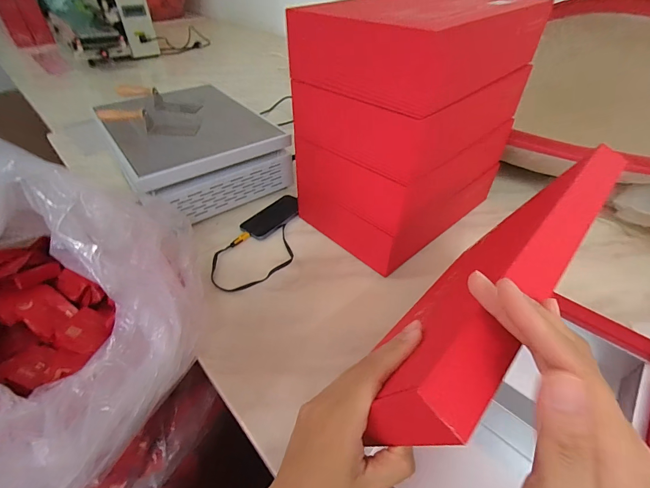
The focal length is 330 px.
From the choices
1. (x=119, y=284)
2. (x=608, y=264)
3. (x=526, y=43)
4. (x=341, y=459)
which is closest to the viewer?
(x=341, y=459)

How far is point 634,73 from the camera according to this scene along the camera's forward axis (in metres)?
0.988

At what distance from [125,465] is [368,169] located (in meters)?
0.512

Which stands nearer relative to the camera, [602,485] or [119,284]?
[602,485]

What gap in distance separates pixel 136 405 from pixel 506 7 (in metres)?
0.685

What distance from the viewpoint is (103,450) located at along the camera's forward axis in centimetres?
32.1

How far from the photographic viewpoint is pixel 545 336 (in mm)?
151

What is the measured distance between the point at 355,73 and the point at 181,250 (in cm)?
32.2

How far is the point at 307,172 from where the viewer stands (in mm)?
601

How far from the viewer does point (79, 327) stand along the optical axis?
0.459 metres

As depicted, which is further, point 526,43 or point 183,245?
point 526,43

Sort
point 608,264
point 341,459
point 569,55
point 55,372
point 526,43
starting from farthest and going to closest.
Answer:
point 569,55
point 608,264
point 526,43
point 55,372
point 341,459

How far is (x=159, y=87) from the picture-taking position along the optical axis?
169.2 cm

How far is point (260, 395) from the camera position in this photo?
0.441 m

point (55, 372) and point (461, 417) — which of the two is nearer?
point (461, 417)

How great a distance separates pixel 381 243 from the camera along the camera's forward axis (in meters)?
0.547

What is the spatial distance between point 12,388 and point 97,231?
181mm

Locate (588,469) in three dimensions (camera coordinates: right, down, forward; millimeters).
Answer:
(105, 90, 134)

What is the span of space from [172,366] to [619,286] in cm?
70.8

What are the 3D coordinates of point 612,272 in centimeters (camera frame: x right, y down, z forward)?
(51.3, 5.1, 59.6)

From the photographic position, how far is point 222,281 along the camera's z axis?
1.841 ft

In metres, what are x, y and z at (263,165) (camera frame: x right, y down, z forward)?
(-0.130, -0.167, 0.710)

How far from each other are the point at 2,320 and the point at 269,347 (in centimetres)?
38.0
